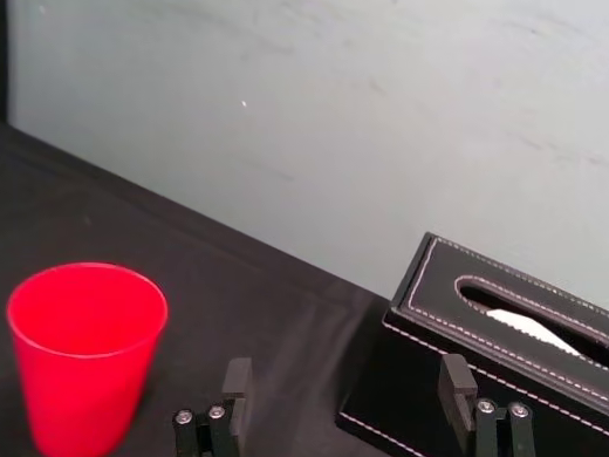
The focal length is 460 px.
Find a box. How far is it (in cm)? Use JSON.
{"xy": [606, 397], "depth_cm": 23.1}
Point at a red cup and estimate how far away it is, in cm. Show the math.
Location: (87, 321)
Endpoints: (77, 263), (115, 446)
Size in pixels = √((115 − 77)² + (446 − 263)²) = 187 px
Actual size ≈ 9.2 cm
Distance = focal length × actual size ÷ size in pixels = 460 × 9.2 ÷ 187 = 22.6 cm
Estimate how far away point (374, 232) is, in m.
0.736
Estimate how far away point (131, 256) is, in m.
0.377
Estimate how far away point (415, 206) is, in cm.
70.0
